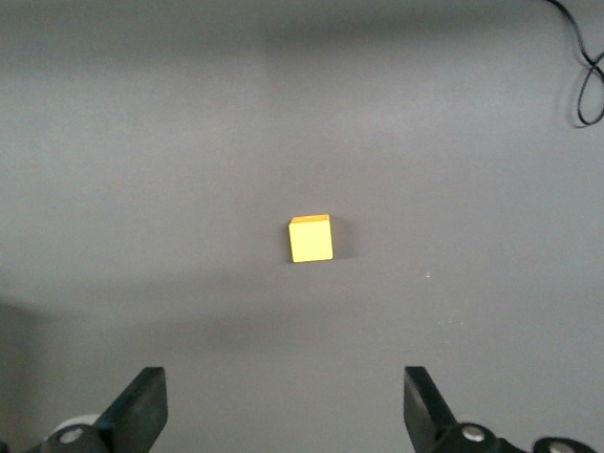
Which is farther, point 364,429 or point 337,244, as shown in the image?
point 364,429

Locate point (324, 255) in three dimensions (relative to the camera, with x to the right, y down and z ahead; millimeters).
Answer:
(28, 36, 508)

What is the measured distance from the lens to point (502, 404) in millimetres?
588

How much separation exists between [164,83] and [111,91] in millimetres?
73

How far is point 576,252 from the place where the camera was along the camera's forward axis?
543 mm

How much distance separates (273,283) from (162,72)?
31.8 cm

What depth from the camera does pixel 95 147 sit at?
55.5 centimetres

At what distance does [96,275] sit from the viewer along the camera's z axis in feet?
1.93

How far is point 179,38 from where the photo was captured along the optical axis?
1.720 feet

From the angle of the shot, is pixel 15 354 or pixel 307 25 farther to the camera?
pixel 15 354

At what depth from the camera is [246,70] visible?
1.727ft

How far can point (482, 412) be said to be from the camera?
1.940 ft

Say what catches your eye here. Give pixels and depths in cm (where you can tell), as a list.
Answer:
- block (310,239): 50.6 cm
- cable (594,65)

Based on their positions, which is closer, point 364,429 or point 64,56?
point 64,56

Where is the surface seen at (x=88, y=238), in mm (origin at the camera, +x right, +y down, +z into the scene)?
(-305, 18, 578)

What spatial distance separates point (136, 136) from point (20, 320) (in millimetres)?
338

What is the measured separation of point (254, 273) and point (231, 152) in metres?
0.17

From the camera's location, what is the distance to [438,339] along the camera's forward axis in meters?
0.57
